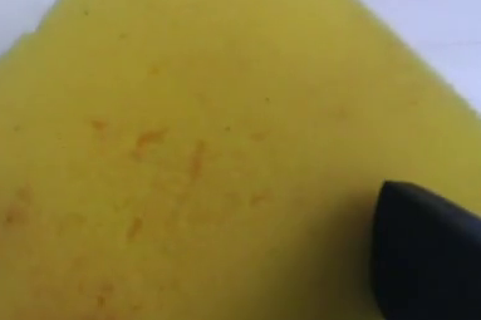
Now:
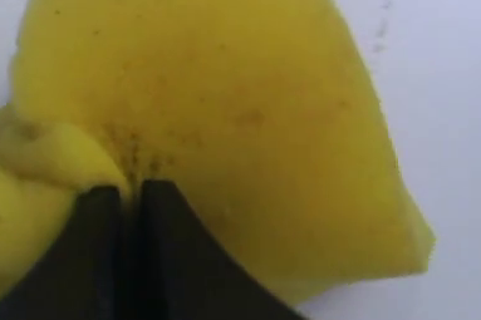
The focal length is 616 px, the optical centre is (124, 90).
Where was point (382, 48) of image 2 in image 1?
hidden
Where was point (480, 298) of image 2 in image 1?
out of view
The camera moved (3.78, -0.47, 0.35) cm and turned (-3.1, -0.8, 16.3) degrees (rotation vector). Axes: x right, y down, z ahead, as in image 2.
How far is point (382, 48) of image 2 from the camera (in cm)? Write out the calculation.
In image 1: hidden, so can't triangulate
Estimated depth ≈ 19.9 cm
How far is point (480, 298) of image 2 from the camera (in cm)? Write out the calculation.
In image 1: out of view, so can't triangulate
Estimated depth ≈ 17.8 cm
